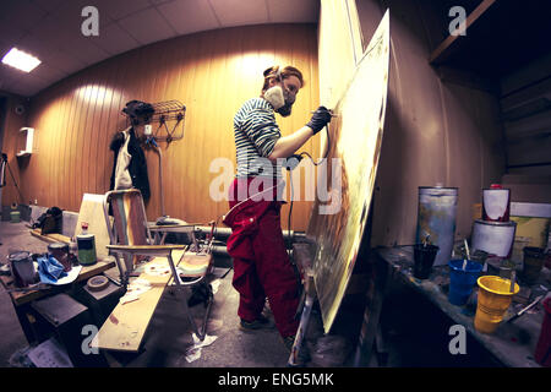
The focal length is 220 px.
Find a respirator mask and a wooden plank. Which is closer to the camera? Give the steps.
Respirator mask: at (281, 98), depth ≈ 117.3 cm
Wooden plank: at (135, 314), depth ≈ 103.1 cm
Depths: 103.1 < 117.3
Closer: wooden plank
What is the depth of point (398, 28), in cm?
108.5
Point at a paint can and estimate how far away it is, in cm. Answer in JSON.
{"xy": [437, 219], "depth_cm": 79.1}
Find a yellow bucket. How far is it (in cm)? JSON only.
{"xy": [492, 301], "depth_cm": 53.5}
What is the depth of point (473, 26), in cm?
88.0
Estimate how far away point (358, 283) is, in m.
1.183
